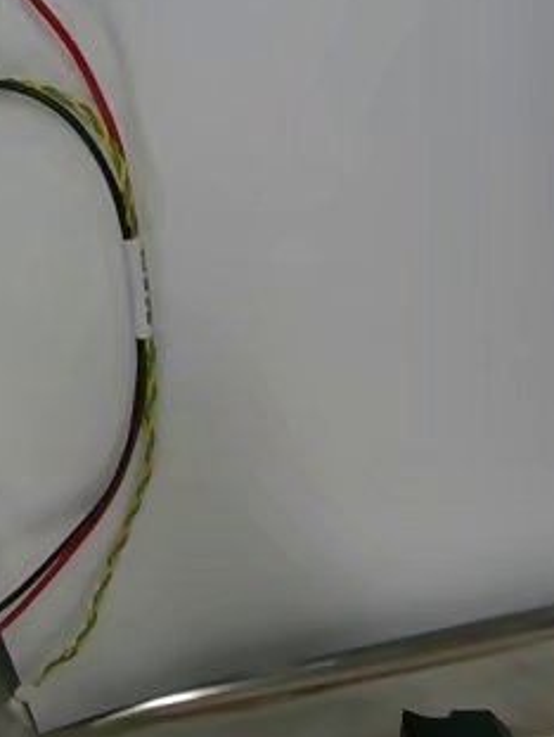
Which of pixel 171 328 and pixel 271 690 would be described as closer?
pixel 171 328

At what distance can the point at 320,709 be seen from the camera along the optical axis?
235 millimetres

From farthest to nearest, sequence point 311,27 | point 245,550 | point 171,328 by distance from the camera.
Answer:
point 245,550, point 171,328, point 311,27

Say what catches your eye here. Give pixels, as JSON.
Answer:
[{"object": "cable", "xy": [131, 264]}]

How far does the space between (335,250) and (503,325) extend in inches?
1.61

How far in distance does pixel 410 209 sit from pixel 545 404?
0.179ft

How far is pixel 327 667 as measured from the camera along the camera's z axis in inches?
9.52

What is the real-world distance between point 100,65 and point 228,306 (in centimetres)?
6.0

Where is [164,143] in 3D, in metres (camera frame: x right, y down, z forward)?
(-0.024, -0.049, 0.198)

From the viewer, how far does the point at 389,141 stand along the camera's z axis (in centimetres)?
19.7

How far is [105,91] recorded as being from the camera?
7.62 inches

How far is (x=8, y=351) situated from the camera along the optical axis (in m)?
0.216

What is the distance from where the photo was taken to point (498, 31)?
189 mm

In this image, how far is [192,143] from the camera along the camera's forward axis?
198 mm

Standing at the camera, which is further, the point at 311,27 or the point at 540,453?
the point at 540,453

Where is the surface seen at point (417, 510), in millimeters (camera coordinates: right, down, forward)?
(33, 33, 228)

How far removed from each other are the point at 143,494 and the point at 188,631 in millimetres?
40

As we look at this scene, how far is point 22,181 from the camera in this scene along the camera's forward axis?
20.1cm
